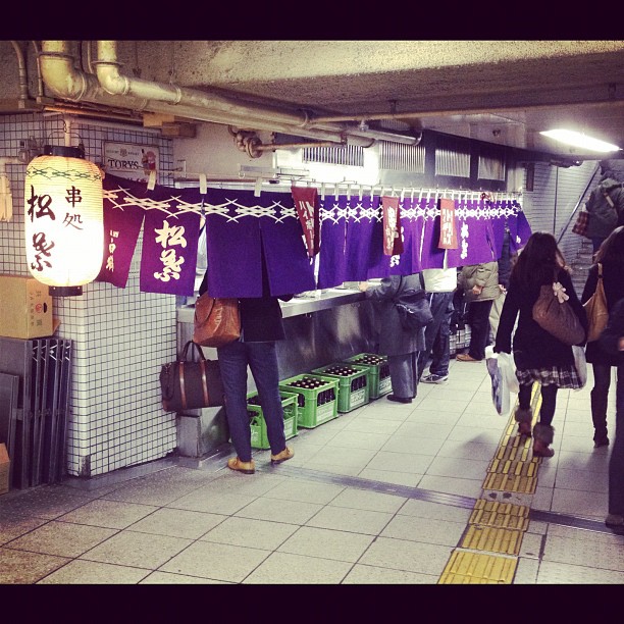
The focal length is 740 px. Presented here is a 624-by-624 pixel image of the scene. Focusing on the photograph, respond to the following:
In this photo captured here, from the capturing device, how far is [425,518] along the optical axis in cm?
691

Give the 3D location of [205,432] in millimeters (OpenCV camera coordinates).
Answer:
(-1219, 1382, 8492)

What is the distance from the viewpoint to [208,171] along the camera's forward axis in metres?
7.87

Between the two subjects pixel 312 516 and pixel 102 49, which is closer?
pixel 102 49

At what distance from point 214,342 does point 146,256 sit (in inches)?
46.2

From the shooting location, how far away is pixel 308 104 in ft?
22.7

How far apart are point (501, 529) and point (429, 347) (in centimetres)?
554

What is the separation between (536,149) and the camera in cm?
1455

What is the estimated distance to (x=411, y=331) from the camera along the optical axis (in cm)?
1084

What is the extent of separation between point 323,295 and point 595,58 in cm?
601

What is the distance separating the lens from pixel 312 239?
25.4 feet

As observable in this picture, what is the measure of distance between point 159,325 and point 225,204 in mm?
1860

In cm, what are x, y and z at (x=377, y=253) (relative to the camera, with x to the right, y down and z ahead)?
(80, -71, 899)

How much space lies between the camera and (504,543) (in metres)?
6.36

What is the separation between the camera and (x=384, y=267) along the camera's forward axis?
9.13 m

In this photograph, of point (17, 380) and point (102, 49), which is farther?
point (17, 380)

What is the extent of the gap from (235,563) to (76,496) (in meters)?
2.25

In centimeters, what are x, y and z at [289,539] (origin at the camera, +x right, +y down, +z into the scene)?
(-20, 196, 639)

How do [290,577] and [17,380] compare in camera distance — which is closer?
[290,577]

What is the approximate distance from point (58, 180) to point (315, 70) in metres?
2.27

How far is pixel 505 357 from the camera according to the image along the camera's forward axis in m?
8.81
